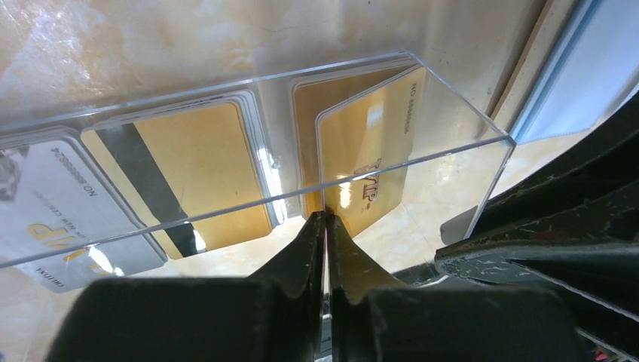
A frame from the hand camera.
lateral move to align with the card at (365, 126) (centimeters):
right: 1.7
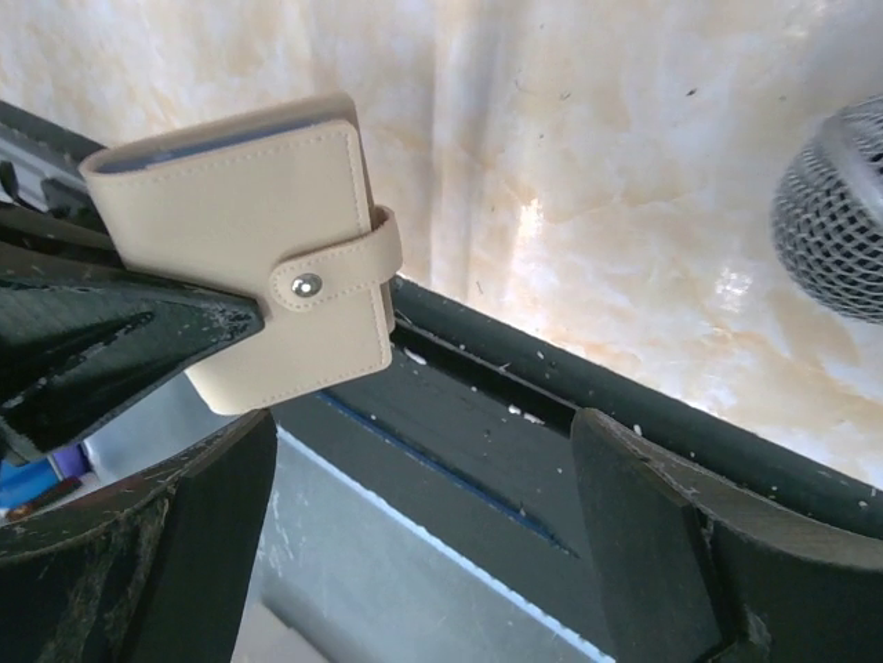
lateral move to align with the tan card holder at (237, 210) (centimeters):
left: 5.6
